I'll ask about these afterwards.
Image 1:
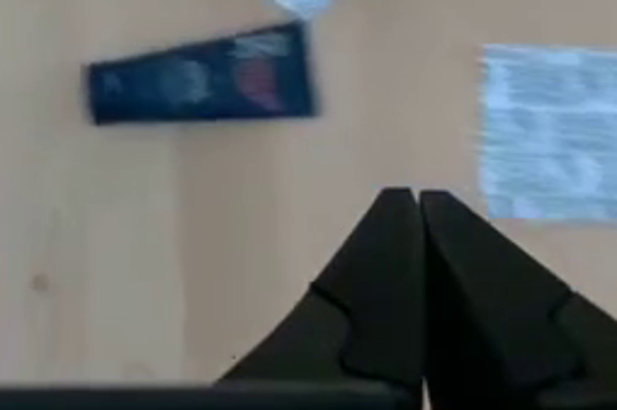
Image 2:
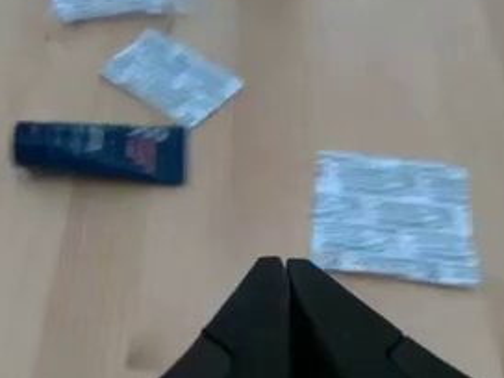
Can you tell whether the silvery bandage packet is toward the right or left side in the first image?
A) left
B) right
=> B) right
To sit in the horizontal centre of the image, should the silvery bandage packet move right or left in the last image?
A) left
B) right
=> A) left
